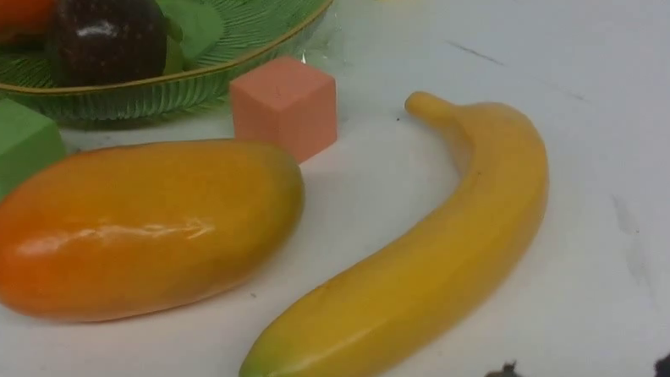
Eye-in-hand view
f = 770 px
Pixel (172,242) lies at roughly 258 millimeters from the camera.
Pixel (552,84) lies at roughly 406 millimeters from the camera.
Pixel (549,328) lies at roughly 279 millimeters from the camera.
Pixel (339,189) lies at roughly 344 millimeters from the camera.
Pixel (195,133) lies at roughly 381 millimeters from the camera.
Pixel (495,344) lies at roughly 274 millimeters from the camera.
